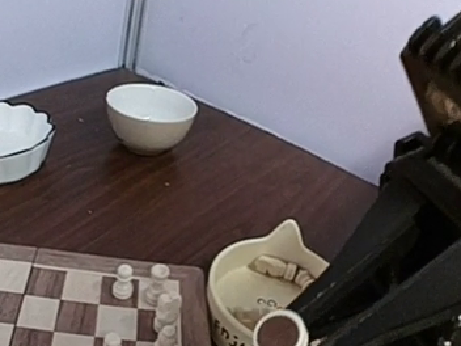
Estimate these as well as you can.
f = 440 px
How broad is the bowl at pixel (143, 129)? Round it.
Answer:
Around 10 cm.
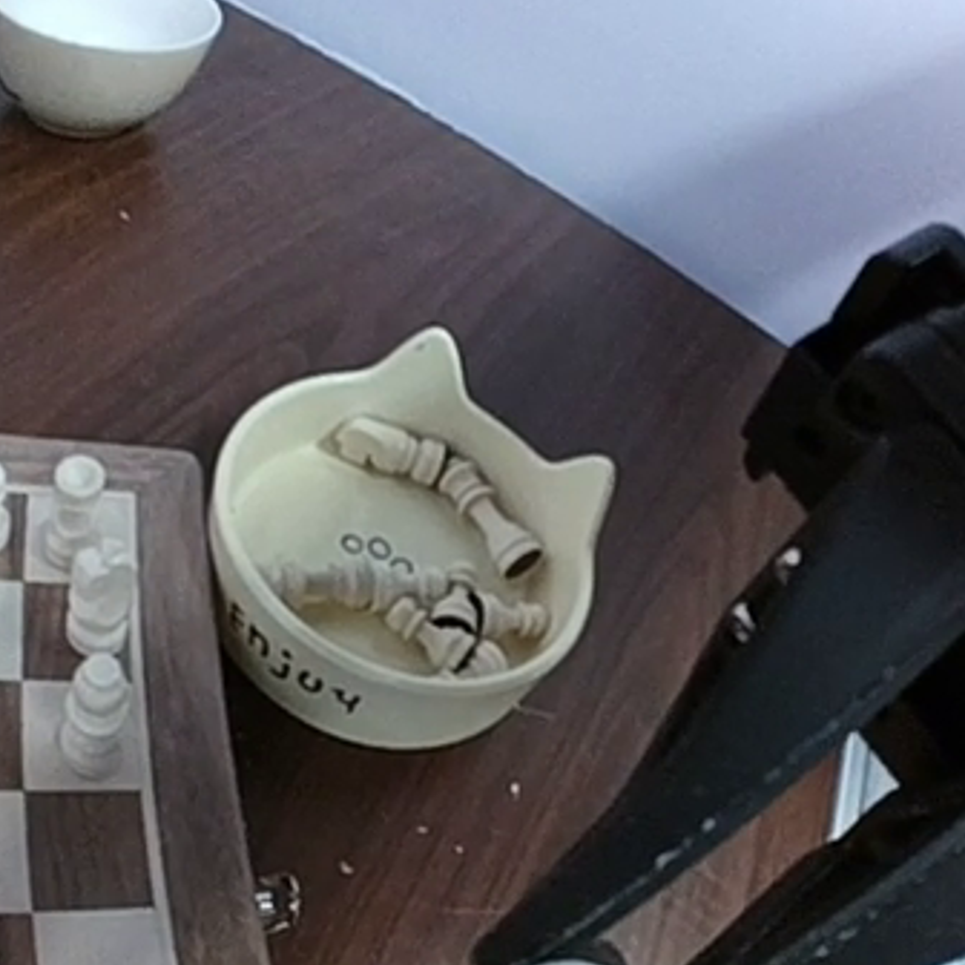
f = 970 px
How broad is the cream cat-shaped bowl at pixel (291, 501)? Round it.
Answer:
Around 13 cm.
